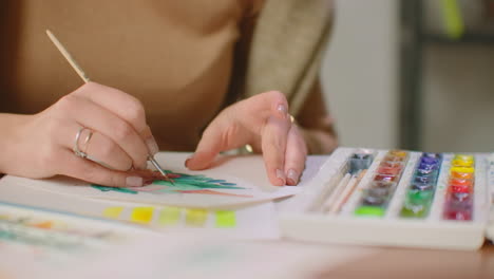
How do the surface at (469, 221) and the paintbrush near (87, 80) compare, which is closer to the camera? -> the surface at (469, 221)
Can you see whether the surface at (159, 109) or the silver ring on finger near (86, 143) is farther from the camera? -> the surface at (159, 109)
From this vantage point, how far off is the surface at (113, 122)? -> approximately 61.0 cm
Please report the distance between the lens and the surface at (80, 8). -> approximately 76.6 cm
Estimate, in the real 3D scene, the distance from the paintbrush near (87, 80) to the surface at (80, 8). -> approximately 14.1 cm
